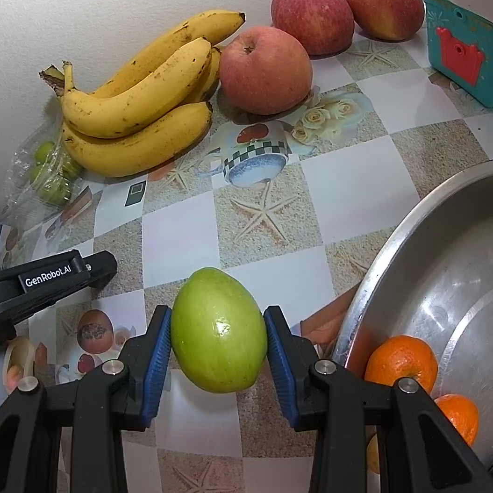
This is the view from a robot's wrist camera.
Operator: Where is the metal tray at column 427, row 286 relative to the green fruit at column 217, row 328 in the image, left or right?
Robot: right
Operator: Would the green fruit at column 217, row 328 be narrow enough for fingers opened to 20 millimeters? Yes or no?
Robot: no
